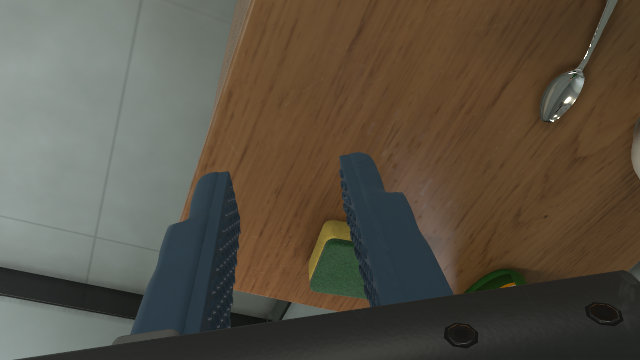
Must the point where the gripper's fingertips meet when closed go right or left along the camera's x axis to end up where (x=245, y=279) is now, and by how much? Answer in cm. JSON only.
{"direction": "left", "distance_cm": 6.3}

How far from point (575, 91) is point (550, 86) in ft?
0.064

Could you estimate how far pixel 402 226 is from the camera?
11.8 cm

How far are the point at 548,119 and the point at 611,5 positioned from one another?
0.291 feet

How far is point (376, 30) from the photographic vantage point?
33.7 centimetres

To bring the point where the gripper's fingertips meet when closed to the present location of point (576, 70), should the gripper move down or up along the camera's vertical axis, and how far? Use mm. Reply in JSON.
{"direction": "up", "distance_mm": 82}

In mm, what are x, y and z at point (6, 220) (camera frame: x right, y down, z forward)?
(-936, 121, 1468)

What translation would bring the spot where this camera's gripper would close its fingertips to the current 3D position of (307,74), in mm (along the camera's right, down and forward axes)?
(1, -79, 190)

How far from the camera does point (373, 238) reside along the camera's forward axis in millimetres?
116

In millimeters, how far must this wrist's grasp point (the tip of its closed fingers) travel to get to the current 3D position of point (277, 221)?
278

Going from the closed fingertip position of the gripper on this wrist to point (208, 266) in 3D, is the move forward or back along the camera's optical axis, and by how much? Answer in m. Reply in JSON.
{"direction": "back", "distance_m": 0.050}

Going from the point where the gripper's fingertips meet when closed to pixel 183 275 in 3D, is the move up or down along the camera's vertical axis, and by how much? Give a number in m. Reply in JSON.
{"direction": "down", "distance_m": 0.018}

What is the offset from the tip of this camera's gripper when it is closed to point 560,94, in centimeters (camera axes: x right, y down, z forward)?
(19.4, -6.8, 21.1)

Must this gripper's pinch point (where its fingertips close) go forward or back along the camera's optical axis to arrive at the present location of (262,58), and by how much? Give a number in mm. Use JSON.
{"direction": "forward", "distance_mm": 180}

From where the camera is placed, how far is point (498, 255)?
1.590 ft

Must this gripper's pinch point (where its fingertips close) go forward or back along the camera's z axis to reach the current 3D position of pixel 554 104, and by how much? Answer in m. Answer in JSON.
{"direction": "forward", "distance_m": 0.215}

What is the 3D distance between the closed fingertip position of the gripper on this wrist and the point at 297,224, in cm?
28.1

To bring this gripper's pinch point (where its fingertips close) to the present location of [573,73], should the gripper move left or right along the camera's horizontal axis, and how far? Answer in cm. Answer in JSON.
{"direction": "right", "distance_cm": 19.6}

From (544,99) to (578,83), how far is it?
2.5cm

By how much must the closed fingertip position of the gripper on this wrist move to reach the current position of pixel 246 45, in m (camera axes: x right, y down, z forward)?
(-0.040, -0.095, 0.174)
